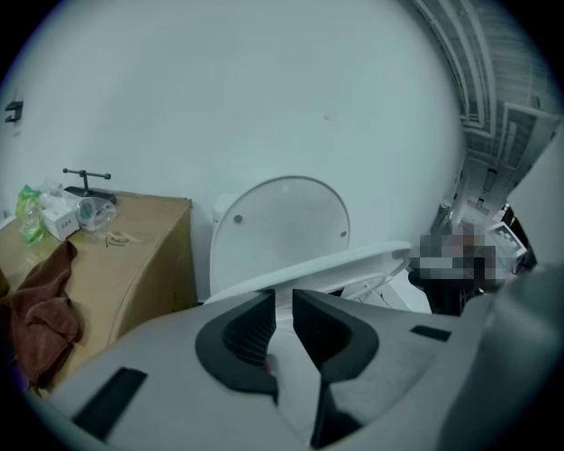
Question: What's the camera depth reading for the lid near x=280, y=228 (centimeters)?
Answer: 28.5

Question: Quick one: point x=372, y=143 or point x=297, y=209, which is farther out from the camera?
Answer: point x=372, y=143

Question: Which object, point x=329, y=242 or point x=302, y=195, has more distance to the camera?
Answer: point x=329, y=242

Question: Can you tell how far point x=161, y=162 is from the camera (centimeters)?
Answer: 31.1

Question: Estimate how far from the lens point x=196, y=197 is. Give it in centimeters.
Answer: 40.4

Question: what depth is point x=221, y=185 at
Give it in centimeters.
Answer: 41.3

